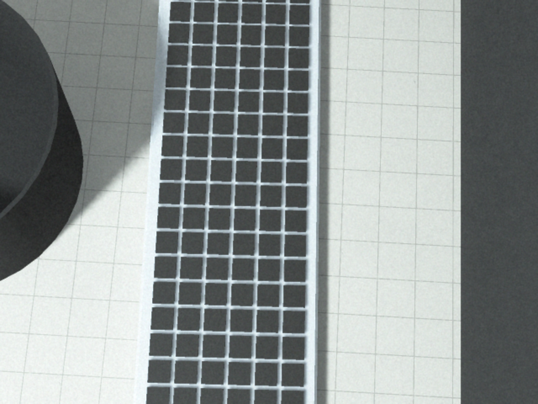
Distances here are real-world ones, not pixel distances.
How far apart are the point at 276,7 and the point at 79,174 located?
205 mm

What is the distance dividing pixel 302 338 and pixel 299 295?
3.2cm

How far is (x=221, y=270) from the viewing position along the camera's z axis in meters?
0.730

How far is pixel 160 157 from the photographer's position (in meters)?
0.759

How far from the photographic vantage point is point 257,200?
0.749m

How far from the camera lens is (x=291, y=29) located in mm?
789

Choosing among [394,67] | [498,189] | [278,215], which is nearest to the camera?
[498,189]

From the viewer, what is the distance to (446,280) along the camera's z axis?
0.746 m

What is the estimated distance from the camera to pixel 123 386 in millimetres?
721

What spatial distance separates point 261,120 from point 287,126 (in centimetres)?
2.1

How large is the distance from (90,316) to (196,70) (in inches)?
8.11

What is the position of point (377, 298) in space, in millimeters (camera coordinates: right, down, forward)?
(80, 72, 742)

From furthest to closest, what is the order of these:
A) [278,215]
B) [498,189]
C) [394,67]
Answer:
[394,67] → [278,215] → [498,189]

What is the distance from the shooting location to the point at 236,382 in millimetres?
706

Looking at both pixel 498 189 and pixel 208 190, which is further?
pixel 208 190

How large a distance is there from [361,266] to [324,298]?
0.124 feet

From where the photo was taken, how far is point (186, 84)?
0.775 metres

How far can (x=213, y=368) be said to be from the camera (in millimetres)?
709

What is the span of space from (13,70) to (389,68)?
0.300 m

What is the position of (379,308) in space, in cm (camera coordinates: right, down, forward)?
(8.2, 7.9, 74.0)

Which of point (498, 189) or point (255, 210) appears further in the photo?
point (255, 210)

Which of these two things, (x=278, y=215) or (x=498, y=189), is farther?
(x=278, y=215)

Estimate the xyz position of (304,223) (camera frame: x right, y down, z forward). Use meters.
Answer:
(0.027, 0.016, 0.741)
